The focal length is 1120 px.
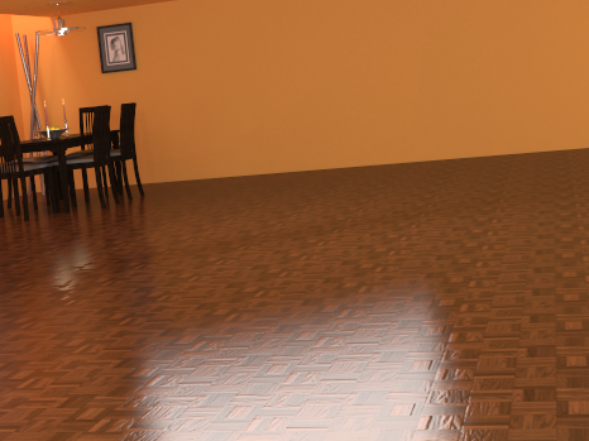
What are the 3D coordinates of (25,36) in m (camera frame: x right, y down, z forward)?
(-2.62, -1.80, 10.71)

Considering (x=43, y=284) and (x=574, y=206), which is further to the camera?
(x=574, y=206)

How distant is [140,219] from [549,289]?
4092 mm

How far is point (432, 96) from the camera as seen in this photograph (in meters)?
10.1

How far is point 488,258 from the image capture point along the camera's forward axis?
4890mm

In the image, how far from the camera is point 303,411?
291cm

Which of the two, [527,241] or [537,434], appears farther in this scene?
[527,241]

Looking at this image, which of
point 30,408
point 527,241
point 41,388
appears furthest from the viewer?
point 527,241

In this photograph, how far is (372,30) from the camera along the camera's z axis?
1011 cm

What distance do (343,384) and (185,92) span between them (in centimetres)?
773

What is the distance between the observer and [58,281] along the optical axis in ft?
17.6

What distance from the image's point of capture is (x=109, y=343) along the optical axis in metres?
3.90

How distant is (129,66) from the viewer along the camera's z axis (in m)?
10.6

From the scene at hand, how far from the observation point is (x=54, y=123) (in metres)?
10.9

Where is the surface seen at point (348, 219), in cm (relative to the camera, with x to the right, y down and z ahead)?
(31, -1, 664)

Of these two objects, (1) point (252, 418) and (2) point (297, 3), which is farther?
(2) point (297, 3)

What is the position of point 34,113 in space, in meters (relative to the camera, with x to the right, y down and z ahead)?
(-2.51, -1.04, 10.64)

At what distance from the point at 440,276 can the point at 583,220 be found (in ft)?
4.69

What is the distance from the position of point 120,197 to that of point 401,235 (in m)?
4.27

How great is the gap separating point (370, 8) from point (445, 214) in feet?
13.4

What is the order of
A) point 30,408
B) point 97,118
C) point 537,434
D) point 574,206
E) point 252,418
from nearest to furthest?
point 537,434
point 252,418
point 30,408
point 574,206
point 97,118

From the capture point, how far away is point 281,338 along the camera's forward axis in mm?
3746

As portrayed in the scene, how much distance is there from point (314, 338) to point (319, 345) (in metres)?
0.11
